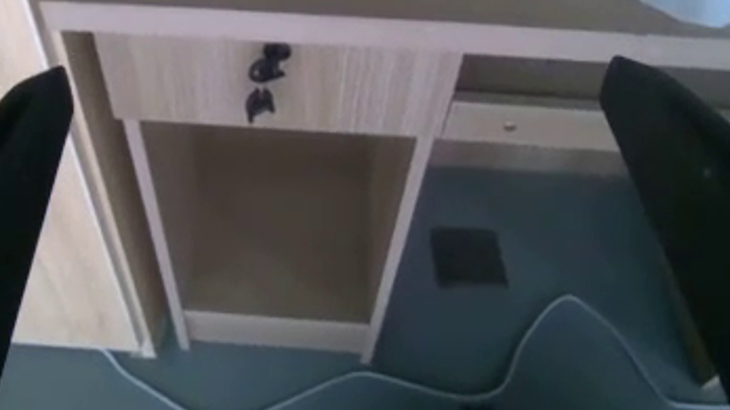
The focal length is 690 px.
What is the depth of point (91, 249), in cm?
76.8
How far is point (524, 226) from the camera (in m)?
1.17
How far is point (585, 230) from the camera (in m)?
1.17
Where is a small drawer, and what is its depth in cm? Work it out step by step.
Position in the image: (360, 91)
Edges: (106, 77), (450, 95)
Size in pixels = √((450 - 106)² + (95 - 77)²) = 344 px
Actual size ≈ 28.8 cm
Depth = focal length × actual size / size in pixels = 690 × 28.8 / 344 = 57.8 cm
